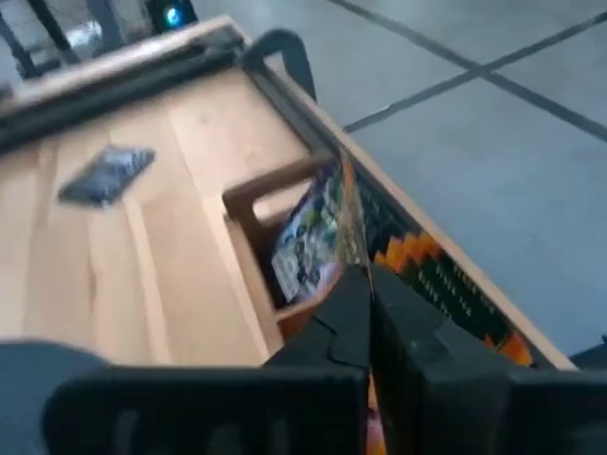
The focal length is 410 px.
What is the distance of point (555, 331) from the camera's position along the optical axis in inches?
38.38

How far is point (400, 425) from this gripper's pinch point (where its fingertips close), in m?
0.040

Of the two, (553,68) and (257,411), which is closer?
(257,411)

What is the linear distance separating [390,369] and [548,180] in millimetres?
1498

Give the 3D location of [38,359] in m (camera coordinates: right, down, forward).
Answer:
(-0.163, 0.082, 0.258)

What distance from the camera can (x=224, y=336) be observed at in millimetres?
242

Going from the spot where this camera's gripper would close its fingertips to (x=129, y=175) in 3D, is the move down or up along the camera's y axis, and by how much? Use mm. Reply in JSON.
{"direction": "up", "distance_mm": 67}

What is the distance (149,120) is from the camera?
45.0 cm

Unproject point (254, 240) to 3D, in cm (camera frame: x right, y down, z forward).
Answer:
(-2.9, 0.8, 24.5)

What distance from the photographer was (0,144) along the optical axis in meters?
0.461

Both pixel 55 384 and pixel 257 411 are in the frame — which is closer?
pixel 257 411

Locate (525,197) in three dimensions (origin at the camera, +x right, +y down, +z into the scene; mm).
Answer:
(728, -97, 1296)

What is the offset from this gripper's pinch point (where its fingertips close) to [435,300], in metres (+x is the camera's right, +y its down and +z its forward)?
(0.033, 0.009, 0.041)

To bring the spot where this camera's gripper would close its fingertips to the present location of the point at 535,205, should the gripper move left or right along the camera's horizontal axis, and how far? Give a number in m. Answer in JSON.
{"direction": "right", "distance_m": 0.729}

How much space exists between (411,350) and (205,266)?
9.32 inches

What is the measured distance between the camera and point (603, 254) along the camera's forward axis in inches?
42.93

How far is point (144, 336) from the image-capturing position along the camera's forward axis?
25.6 cm

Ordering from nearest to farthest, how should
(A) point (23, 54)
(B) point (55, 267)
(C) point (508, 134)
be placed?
(B) point (55, 267), (C) point (508, 134), (A) point (23, 54)

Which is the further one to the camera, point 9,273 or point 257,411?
point 9,273

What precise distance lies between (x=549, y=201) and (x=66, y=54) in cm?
280.7

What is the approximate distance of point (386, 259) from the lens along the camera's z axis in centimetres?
17.3

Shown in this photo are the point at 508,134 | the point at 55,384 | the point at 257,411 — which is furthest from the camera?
the point at 508,134

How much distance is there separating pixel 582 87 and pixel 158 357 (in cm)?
199.1

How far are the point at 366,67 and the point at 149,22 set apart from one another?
1285 millimetres

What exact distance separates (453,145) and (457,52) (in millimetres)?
807

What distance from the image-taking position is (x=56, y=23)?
2.611 meters

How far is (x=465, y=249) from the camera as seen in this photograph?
1208mm
